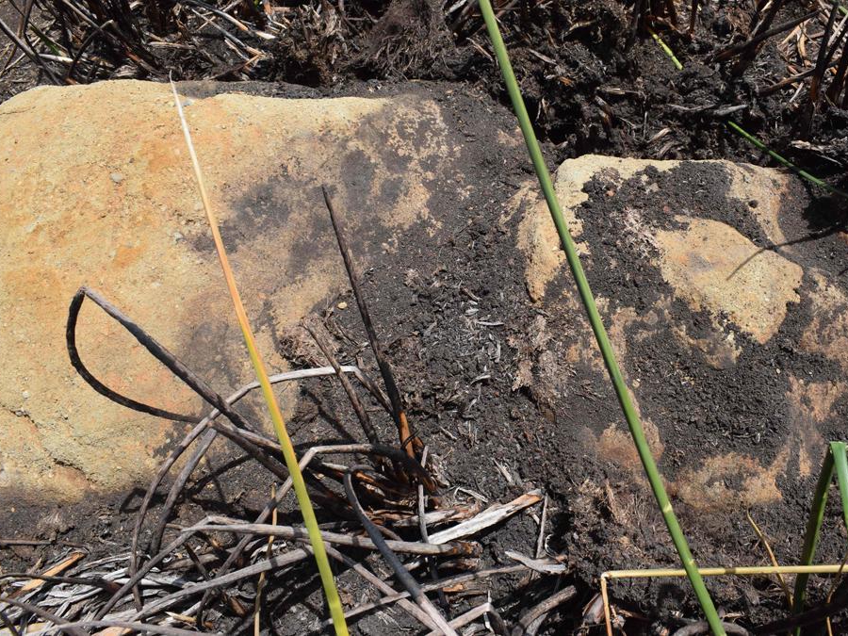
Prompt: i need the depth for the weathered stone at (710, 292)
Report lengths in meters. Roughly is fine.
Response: It's roughly 0.38m from the lens.

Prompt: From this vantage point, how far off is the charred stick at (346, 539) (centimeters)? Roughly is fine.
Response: 34cm.

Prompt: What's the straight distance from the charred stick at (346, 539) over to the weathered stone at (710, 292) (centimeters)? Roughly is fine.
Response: 18cm

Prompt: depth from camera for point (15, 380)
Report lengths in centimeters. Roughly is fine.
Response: 40cm, roughly.

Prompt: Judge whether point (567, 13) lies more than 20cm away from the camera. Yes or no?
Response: Yes.

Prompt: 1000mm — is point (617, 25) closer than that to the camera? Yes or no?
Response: Yes.

